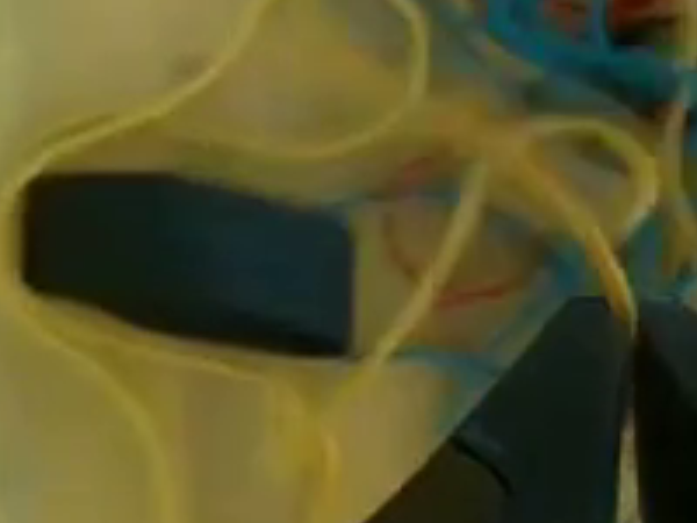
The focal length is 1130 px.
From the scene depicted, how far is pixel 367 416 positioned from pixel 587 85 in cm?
6.7

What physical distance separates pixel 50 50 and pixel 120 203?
3.2cm

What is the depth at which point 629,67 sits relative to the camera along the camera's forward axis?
177mm

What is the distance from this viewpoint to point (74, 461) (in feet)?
0.645

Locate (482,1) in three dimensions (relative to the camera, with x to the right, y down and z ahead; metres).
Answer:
(0.022, -0.043, 0.186)

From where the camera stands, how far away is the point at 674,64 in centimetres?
17.5

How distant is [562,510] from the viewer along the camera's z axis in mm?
66

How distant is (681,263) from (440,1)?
0.059 meters

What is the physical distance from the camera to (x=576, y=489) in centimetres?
6.9

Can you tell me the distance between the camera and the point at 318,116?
7.53 inches

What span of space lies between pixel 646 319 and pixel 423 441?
4.04 inches

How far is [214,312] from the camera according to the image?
173 mm

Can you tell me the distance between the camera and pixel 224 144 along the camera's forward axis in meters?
0.191

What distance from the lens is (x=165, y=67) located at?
189mm

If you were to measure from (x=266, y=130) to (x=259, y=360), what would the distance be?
3.8cm

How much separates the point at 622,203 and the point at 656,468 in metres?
0.098

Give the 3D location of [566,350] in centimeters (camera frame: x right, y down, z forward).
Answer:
(1.8, 0.7, 9.2)

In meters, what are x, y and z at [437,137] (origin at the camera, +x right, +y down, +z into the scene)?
(0.015, -0.021, 0.191)
